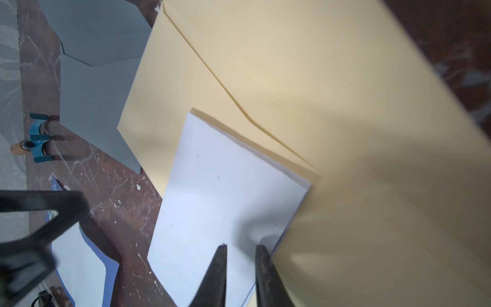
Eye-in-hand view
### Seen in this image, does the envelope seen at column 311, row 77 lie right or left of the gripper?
right

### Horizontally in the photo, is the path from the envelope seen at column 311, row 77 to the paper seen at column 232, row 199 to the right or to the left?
left

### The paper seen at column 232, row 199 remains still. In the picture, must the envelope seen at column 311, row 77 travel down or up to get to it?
down

